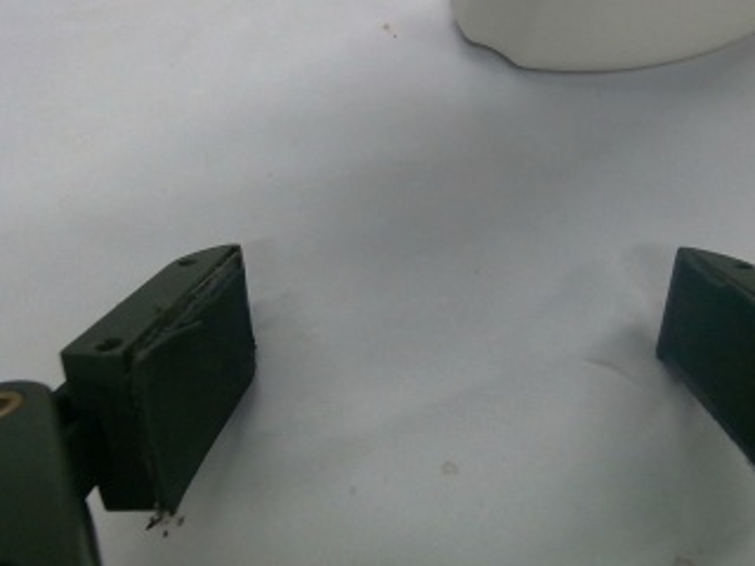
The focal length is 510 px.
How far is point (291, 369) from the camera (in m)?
0.102
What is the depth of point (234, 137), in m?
0.125
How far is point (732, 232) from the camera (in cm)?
11.6
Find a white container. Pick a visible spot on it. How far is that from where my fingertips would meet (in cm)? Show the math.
Where the fingertips would meet: at (470, 292), depth ~ 11.2 cm
White container: at (550, 34), depth ~ 13.9 cm
Ahead = object depth - fingertip depth = 13.9 - 11.2 = 2.7 cm
Right of the fingertips ~ 2.4 cm
Down from the fingertips ~ -7.0 cm
Straight-line distance = sqrt(ahead**2 + right**2 + down**2) = sqrt(2.7**2 + 2.4**2 + (-7.0)**2) = 7.9 cm
